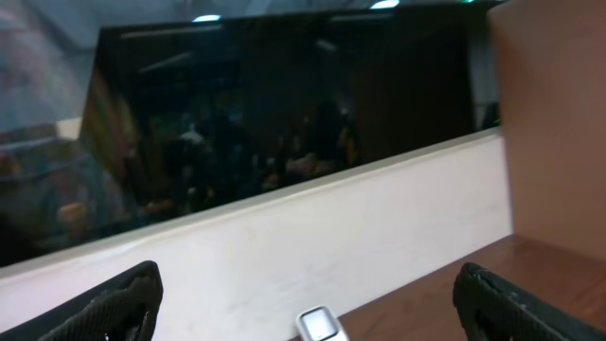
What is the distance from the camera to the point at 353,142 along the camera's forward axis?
35.12 inches

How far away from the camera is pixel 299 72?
0.819 m

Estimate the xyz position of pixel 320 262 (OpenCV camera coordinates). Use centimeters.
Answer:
(4.0, 24.0, 80.1)

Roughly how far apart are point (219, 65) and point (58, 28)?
32.0cm

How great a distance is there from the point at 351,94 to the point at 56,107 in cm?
69.8

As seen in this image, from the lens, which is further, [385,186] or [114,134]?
[385,186]

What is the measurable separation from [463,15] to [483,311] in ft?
3.912

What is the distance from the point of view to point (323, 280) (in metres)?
0.809

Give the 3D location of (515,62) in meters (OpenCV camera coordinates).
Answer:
(0.644, -0.329, 0.931)

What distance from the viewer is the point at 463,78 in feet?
3.418

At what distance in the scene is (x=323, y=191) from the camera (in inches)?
30.99

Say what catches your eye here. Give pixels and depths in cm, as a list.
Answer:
- scanner [320,325]: 70.1 cm

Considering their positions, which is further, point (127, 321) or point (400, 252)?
point (400, 252)

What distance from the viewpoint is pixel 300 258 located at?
2.554 ft

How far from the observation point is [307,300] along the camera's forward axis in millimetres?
797

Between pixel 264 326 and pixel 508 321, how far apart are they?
30.83 inches

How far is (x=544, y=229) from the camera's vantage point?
3.151 feet

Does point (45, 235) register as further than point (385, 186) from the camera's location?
No
